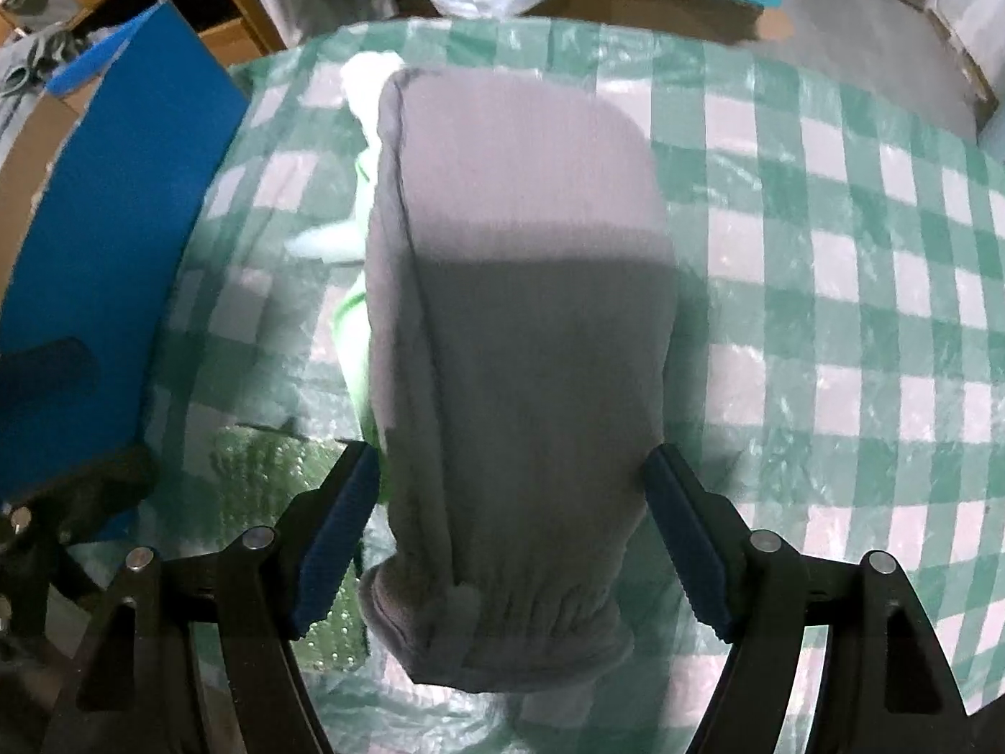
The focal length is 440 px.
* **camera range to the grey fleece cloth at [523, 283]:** 12.6 cm.
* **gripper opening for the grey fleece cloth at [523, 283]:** 8.3 cm.
